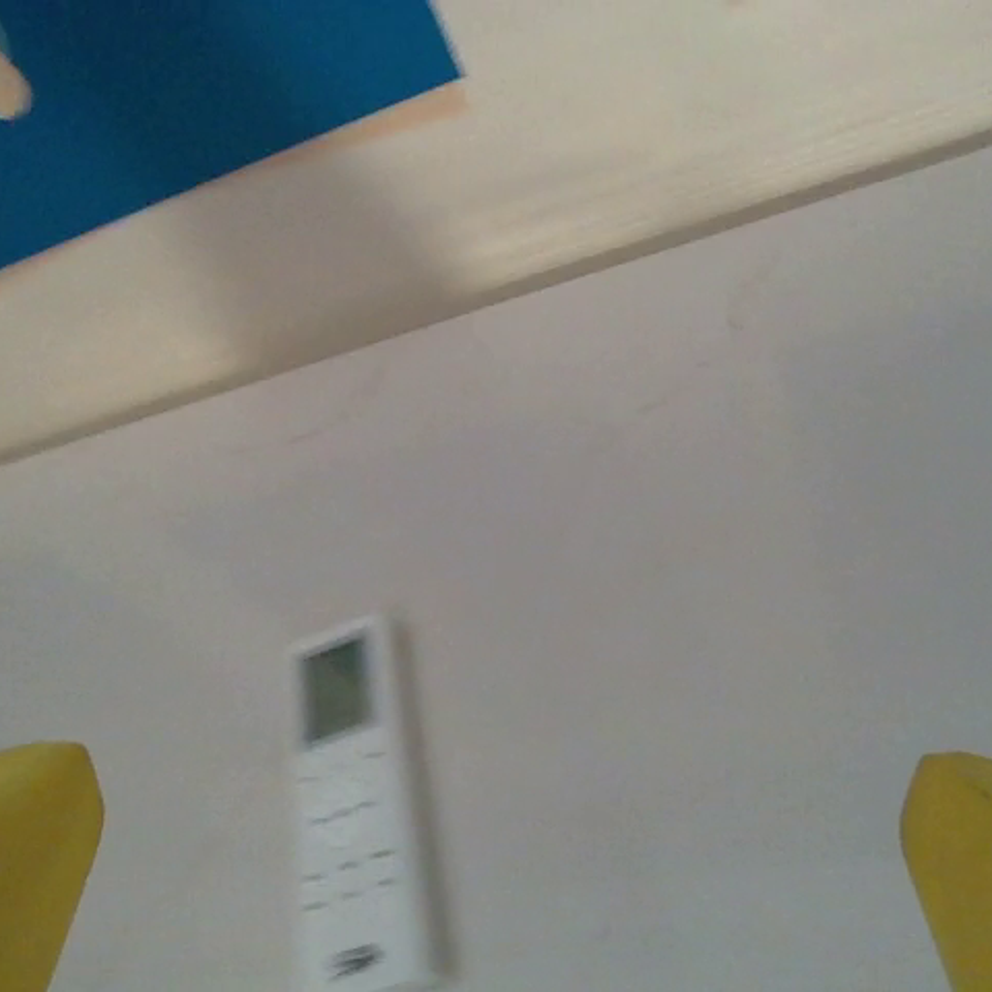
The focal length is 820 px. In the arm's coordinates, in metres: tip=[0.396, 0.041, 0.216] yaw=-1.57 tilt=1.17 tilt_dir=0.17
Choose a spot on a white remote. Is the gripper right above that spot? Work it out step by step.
White remote: pixel (362, 807)
Going straight down, the gripper lands: below the image
Offset right in the image ~ -0.142 m
Offset up in the image ~ 0.074 m
Image right, in the arm's axes = (cos(yaw), sin(yaw)) = (cos(-1.57), sin(-1.57)) = (0.001, -1.000)
Image up, in the arm's axes = (-sin(yaw), cos(yaw)) = (1.000, 0.001)
Move = offset right * image right + offset up * image up = -0.142 * (0.001, -1.000) + 0.074 * (1.000, 0.001) = (0.074, 0.142) m
Target = tip + move = (0.396, 0.041) + (0.074, 0.142) = (0.470, 0.183) m
Distance to move = sqrt(0.074**2 + 0.142**2) = 0.160 m
Lined up (within 0.02 m)? 0.160 >= 0.02, so no
